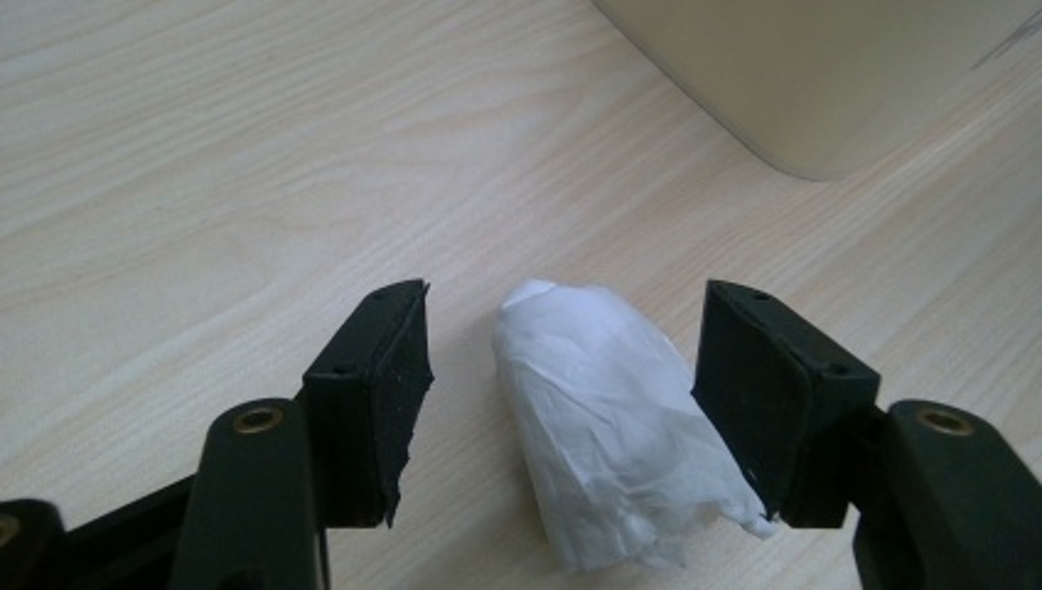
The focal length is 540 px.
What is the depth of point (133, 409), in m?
0.143
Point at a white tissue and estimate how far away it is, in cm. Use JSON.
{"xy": [635, 473], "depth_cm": 10.8}
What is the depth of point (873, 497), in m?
0.067
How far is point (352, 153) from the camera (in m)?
0.182
